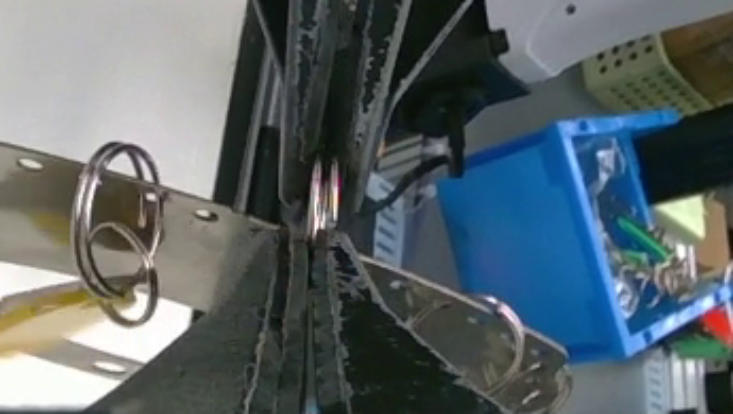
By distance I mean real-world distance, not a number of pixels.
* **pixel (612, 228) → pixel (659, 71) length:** 17.9 cm.
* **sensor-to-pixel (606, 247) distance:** 65.9 cm.
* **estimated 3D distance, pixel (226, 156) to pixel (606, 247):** 28.8 cm.
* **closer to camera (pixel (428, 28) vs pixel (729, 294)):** Pixel (428, 28).
